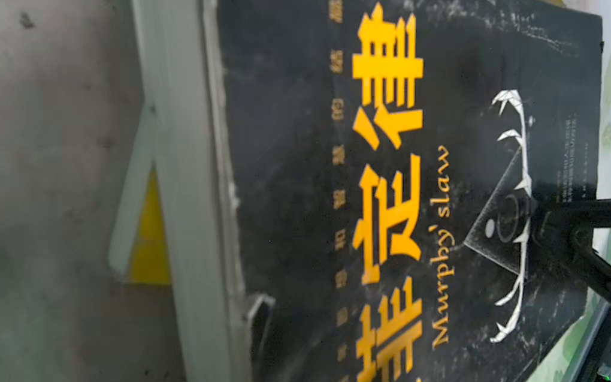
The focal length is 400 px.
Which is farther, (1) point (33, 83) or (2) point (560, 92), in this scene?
(2) point (560, 92)

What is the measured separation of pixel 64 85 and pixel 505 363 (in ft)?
0.546

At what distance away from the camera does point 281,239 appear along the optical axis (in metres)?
0.075

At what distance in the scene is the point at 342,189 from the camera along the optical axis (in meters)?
0.085

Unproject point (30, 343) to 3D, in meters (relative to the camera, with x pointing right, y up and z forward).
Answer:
(-0.051, -0.027, 0.083)

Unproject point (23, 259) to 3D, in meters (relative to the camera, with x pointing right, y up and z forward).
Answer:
(-0.051, -0.012, 0.082)

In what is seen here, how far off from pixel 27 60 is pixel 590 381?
0.392 m

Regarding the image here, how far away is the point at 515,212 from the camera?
145 millimetres

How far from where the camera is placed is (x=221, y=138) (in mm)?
65

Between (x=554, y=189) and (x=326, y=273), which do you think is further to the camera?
(x=554, y=189)

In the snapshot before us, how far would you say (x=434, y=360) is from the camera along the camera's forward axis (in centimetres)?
11.6

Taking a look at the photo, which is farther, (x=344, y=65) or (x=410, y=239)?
(x=410, y=239)

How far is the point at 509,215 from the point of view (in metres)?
0.142

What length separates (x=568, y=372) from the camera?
0.949 ft

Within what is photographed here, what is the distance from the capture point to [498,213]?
0.136 metres

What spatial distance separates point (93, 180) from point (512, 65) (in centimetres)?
13.0

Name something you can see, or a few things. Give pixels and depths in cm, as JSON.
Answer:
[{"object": "cover", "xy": [386, 173], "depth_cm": 9.4}]

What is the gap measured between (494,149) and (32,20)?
0.411 feet
